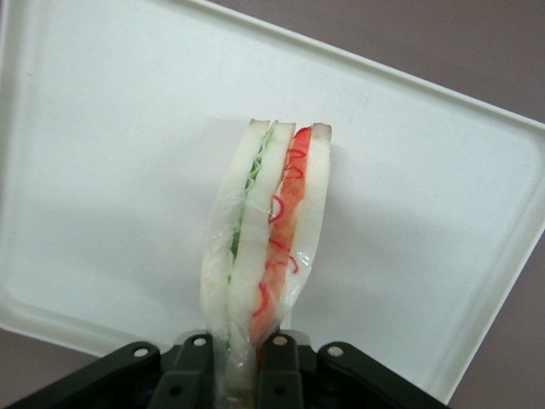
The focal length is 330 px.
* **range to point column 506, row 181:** 9.1 inches
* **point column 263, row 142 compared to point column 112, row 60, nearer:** point column 263, row 142
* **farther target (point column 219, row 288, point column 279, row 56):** point column 279, row 56
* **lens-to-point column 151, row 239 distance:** 9.6 inches
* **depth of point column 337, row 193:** 9.2 inches
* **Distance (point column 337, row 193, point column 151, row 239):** 5.5 inches
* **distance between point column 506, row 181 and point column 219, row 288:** 8.5 inches
